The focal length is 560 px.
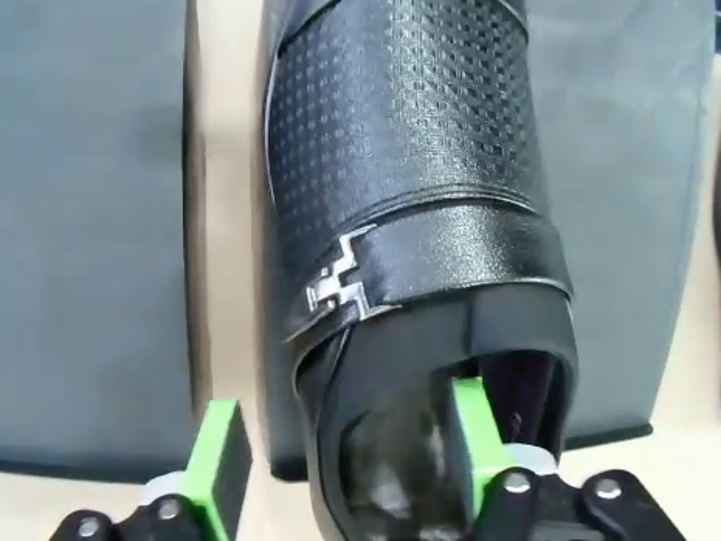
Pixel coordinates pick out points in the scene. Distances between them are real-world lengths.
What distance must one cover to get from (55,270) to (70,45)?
3.47 inches

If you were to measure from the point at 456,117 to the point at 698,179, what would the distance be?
175mm

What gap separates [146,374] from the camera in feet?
0.723

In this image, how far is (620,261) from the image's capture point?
24.9cm

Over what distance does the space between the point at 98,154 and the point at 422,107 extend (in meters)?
0.123

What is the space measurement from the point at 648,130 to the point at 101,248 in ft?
0.791

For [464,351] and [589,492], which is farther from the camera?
[464,351]

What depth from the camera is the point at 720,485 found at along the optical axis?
0.380 m

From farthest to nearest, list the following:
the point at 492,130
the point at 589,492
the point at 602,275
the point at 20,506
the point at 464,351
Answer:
the point at 20,506 > the point at 602,275 > the point at 492,130 > the point at 464,351 > the point at 589,492

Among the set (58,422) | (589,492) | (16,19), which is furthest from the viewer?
(58,422)

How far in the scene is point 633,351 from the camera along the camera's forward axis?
0.266 meters

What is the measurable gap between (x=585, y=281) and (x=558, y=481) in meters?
0.161

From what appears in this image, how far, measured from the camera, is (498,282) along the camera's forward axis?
0.429 ft

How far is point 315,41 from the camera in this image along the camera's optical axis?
160mm

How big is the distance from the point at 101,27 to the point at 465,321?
16.3cm

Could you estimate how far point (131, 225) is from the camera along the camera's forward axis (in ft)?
0.663

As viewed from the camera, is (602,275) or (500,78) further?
(602,275)

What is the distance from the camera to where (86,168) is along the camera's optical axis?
192 mm

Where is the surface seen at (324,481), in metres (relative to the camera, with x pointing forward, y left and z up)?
(0.143, 0.009, -0.057)

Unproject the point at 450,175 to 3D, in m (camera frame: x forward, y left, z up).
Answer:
(0.141, -0.023, 0.024)

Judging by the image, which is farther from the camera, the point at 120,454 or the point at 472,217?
the point at 120,454

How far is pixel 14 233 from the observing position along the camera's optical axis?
0.194m

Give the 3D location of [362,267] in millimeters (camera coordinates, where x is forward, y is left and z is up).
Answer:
(138, 0, 1)
